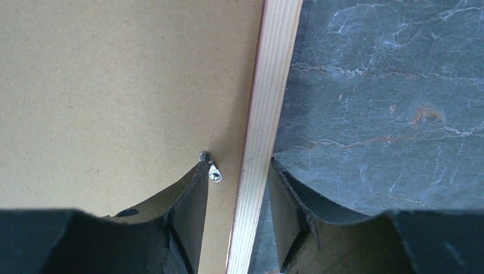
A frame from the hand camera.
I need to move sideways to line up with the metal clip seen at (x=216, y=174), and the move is 0.6 inches left.
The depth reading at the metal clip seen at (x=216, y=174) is 6.6 inches.
